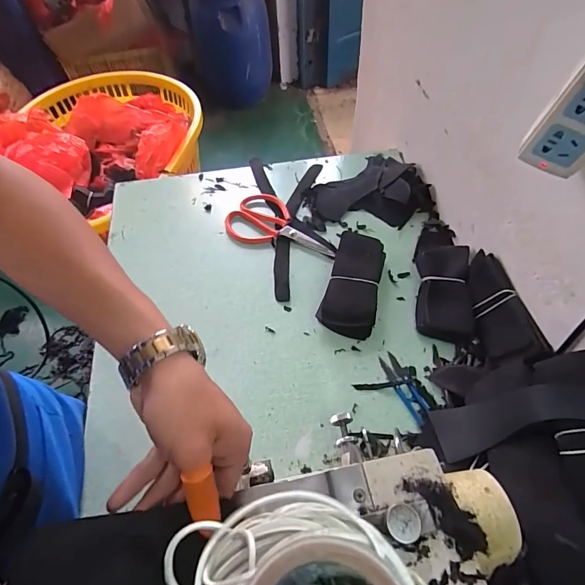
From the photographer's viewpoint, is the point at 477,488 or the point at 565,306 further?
the point at 565,306

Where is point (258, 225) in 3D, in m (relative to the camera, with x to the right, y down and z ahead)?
(-0.055, -0.110, 0.623)

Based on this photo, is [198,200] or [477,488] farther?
[198,200]

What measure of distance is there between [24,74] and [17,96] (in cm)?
9.8

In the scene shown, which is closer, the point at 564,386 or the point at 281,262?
the point at 564,386

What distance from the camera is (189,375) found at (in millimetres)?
265

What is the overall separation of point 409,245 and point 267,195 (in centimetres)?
25.0

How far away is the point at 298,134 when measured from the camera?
1.95 m

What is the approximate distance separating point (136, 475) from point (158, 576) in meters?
0.07

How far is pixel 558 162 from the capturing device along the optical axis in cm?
33.5

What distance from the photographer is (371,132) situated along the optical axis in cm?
183.8

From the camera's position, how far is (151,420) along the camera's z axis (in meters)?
0.26

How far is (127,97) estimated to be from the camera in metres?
1.02

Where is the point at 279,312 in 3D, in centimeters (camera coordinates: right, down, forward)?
(-1.8, 2.8, 54.1)

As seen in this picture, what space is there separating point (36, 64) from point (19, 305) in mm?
1085

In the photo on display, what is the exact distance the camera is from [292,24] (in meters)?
1.85

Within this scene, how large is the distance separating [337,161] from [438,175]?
0.620 ft

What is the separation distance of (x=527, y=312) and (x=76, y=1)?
204.6cm

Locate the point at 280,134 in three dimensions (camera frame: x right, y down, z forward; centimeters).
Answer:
(-6.2, -81.6, 196.4)

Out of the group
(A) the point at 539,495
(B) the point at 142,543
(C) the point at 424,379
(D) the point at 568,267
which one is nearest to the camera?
(B) the point at 142,543

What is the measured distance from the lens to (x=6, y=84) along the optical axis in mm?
1588

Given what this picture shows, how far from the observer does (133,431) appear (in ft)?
1.49

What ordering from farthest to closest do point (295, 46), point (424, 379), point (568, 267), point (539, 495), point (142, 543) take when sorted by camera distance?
point (295, 46), point (424, 379), point (568, 267), point (539, 495), point (142, 543)
